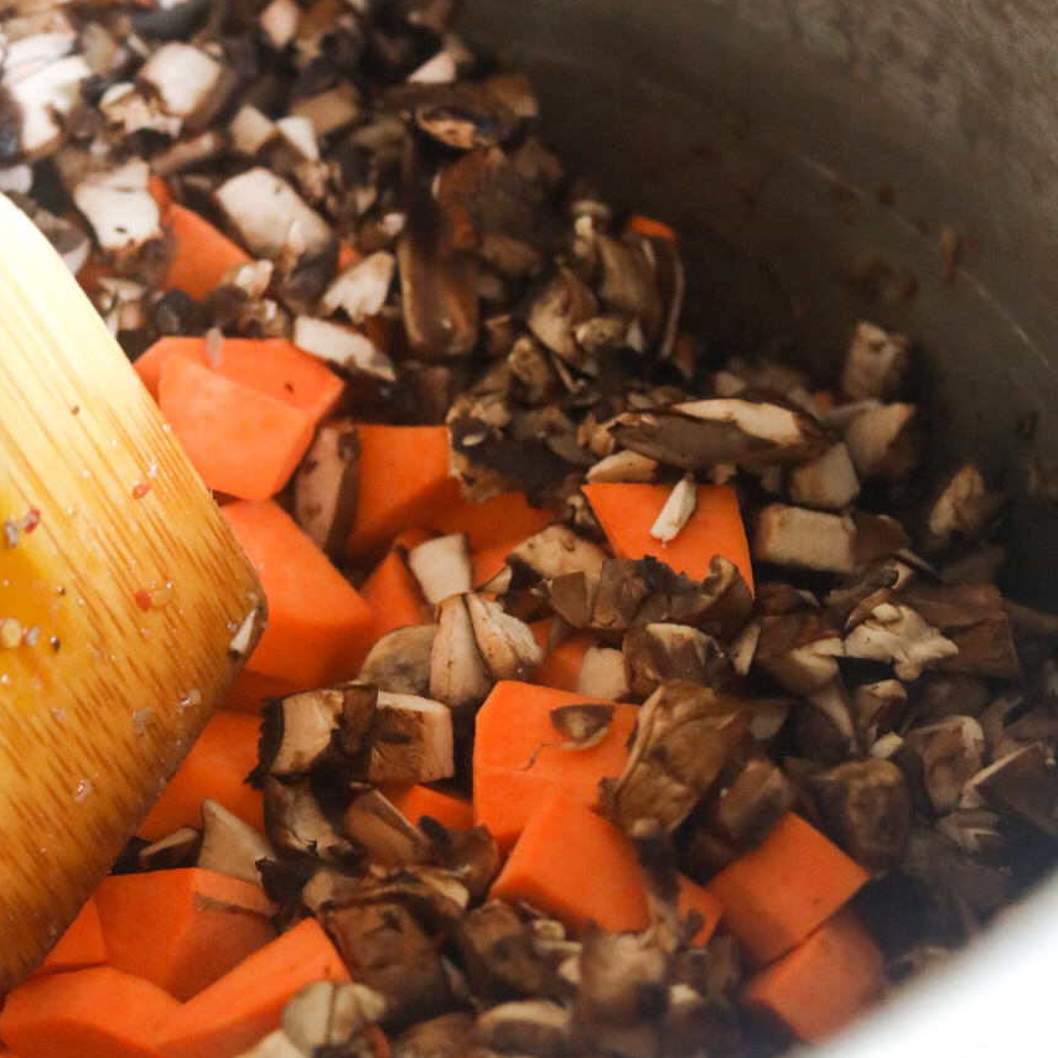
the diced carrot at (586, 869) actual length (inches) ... 1.0
